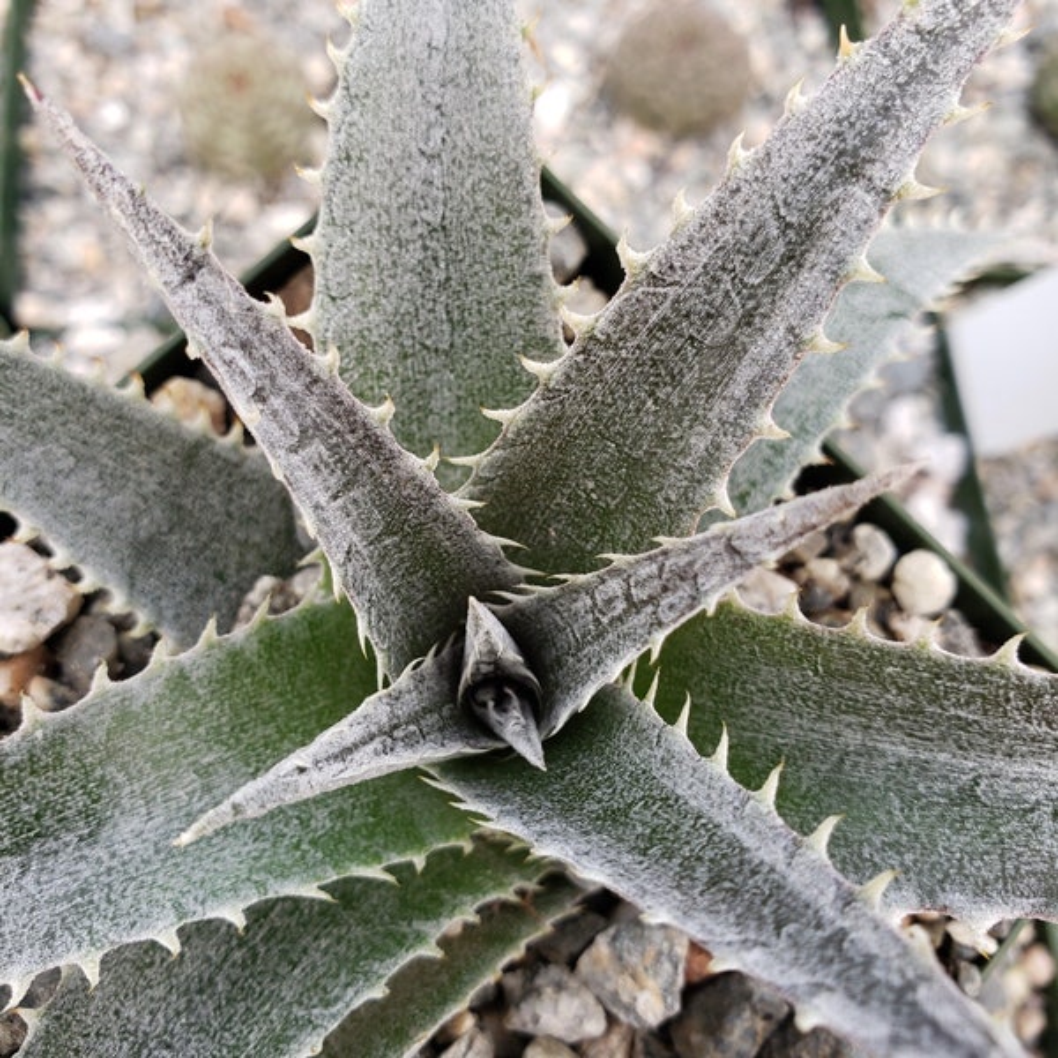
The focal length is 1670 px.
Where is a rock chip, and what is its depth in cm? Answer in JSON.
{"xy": [637, 970], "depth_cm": 16.8}
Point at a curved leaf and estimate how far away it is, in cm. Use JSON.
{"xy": [859, 355], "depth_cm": 16.6}
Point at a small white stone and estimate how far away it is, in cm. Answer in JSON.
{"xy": [923, 584], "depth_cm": 18.6}
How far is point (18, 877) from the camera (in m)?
0.132
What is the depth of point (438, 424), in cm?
14.9
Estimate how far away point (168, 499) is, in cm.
15.8
